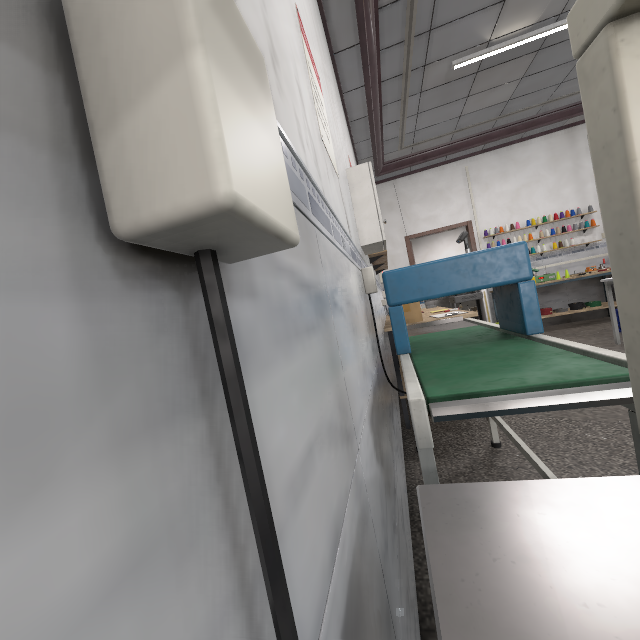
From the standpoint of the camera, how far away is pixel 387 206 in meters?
5.635

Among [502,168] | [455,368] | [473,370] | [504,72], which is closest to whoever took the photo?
[473,370]

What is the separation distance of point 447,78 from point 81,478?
183.97 inches

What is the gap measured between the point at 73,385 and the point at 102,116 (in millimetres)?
90

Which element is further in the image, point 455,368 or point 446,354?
point 446,354

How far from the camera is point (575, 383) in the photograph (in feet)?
1.907

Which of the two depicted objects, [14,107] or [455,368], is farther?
[455,368]

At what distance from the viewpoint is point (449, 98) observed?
3778 mm

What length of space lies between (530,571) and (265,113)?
0.392 metres

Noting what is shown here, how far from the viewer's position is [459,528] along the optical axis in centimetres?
30.5

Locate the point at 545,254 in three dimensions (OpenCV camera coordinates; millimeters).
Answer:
(3938, -1144, 5066)

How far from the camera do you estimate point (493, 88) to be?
12.312ft

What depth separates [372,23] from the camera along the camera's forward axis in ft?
8.078

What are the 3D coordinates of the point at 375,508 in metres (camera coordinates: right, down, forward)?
(0.104, 0.354, 0.545)

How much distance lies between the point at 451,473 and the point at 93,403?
189.6cm

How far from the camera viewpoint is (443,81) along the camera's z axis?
135.68 inches

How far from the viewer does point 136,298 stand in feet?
0.383

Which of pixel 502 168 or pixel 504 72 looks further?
pixel 502 168

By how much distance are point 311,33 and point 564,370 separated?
1.535 metres

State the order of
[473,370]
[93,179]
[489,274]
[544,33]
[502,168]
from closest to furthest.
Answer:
[93,179] → [473,370] → [489,274] → [544,33] → [502,168]

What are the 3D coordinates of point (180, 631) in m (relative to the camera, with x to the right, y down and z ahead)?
(-0.052, 0.116, 0.108)

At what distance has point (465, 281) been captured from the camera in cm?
104.4

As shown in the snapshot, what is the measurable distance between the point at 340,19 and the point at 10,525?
3369 mm
